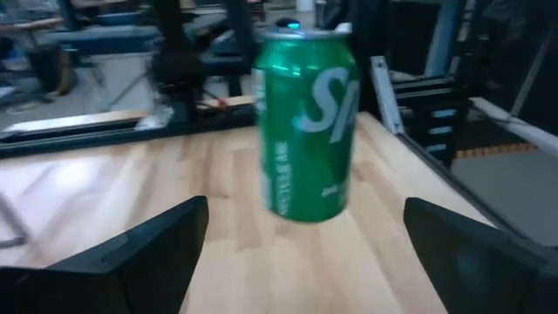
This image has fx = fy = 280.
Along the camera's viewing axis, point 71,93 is 3506 mm out.
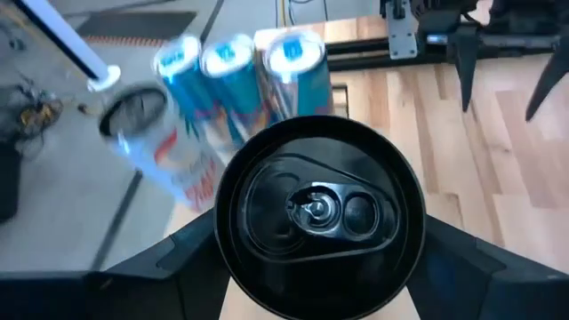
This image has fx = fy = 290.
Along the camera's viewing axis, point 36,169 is 1972 mm out.
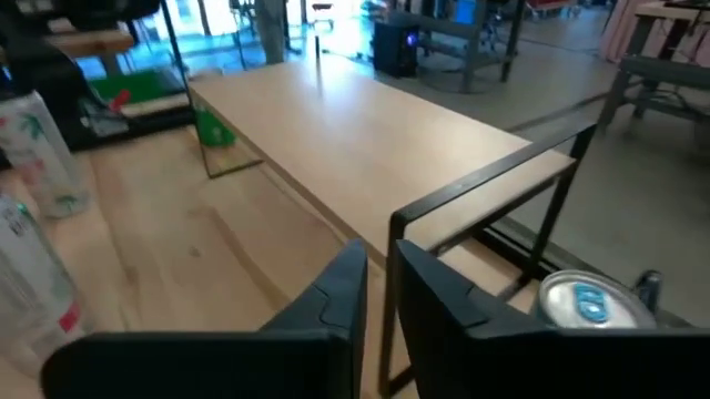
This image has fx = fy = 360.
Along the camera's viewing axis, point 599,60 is 3940 mm out.
